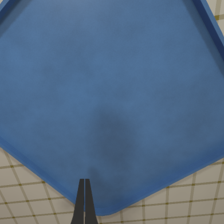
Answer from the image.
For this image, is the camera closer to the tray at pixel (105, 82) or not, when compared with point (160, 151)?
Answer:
yep
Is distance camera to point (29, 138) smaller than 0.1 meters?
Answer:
nope
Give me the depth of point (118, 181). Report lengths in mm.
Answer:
241 millimeters
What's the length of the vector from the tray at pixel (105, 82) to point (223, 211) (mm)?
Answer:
290 millimeters
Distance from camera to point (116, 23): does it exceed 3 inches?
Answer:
yep
